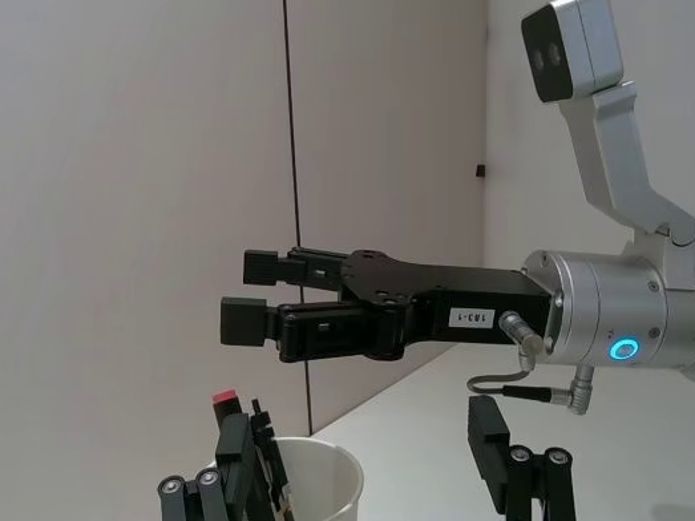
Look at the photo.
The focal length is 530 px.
- distant one of point (617,237), the pen holder near (312,483): Point (617,237).
- nearest pick (point (576,425), point (440,44)): Point (576,425).
- point (541,105) depth (from camera): 737mm.
- proximity winner point (65,410) vs point (166,400): Point (65,410).
